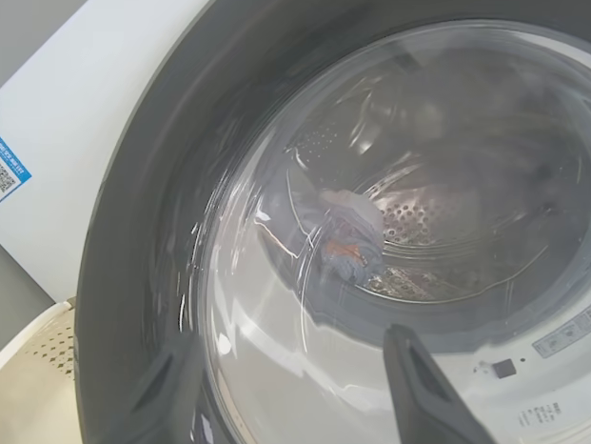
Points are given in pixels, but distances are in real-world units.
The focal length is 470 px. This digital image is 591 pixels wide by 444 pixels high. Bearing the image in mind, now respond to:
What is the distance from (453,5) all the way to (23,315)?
55.1 centimetres

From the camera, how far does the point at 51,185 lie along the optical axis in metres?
0.490

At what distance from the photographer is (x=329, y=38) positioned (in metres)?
0.366

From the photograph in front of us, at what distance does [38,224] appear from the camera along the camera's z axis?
1.698 ft

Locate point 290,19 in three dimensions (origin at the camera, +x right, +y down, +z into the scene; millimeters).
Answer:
(-2, -142, 350)

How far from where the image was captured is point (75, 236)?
1.676ft

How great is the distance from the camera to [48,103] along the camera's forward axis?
0.450 meters

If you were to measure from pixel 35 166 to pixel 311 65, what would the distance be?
0.987 ft

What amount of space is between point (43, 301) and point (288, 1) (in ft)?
1.539

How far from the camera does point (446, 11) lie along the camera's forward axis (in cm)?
34.8

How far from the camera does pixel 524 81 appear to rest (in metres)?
0.362

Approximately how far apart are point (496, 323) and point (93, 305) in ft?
1.245

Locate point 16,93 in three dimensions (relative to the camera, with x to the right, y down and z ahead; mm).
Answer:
(-258, -118, 453)

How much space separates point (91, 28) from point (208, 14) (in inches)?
4.74

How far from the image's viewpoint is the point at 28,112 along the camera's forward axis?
46.0 cm

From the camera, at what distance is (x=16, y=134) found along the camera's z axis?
47.3cm

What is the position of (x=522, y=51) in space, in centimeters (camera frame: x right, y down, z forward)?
(16.7, -12.4, 35.1)
